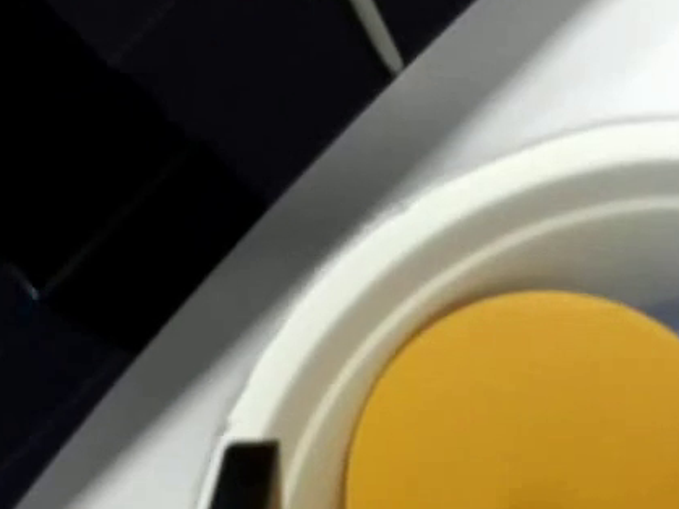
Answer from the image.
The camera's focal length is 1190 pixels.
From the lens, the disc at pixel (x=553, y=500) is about 19.2 cm away.
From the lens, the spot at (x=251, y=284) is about 28.3 cm away.
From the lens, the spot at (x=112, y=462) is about 27.6 cm away.
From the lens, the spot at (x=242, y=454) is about 14.7 cm away.
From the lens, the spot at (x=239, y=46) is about 131.0 cm away.
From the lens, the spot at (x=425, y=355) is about 20.6 cm away.
